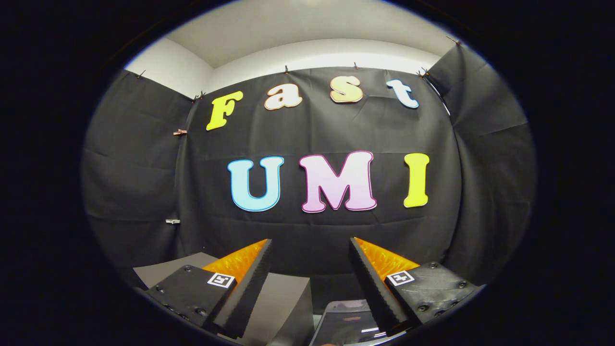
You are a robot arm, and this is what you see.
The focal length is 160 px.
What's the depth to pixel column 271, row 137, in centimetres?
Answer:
about 82.8 cm
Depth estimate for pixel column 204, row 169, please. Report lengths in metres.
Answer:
about 0.838 m
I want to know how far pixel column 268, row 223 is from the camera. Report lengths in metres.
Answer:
about 0.758 m
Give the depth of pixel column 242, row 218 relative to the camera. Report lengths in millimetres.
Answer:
about 775 mm
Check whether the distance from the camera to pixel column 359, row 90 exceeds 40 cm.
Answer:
yes
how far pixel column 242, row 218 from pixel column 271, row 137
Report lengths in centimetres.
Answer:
about 55.1 cm
